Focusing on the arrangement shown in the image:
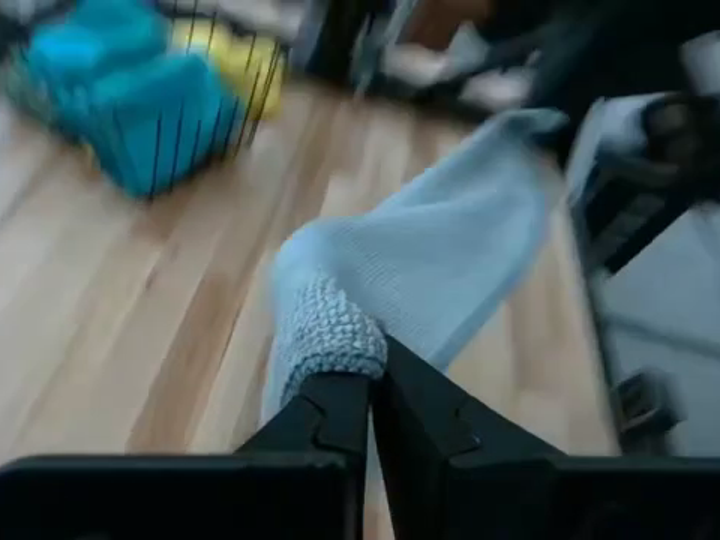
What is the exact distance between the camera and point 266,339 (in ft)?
1.378

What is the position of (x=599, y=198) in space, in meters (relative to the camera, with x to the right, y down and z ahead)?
(0.389, -0.116, 0.814)

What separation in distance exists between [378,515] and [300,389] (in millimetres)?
319

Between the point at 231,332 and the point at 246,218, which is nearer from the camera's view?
the point at 231,332

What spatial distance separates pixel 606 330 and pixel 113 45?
62.1cm

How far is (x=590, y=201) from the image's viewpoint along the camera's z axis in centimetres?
81.9

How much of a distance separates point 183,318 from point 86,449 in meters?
0.125

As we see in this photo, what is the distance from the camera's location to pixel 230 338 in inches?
16.19

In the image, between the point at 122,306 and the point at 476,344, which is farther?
the point at 476,344

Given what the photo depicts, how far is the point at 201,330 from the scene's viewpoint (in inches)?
16.03

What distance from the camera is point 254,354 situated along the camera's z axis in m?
0.408

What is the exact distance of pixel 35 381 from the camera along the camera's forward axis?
34.1cm

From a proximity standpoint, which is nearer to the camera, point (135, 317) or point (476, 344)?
point (135, 317)

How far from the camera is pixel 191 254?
45.5cm

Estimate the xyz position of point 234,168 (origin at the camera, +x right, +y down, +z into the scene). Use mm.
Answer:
(-144, -116, 548)

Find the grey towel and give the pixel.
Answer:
(326, 333)

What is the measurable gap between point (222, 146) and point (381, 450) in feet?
1.639

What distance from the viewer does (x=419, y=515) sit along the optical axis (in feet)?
0.227
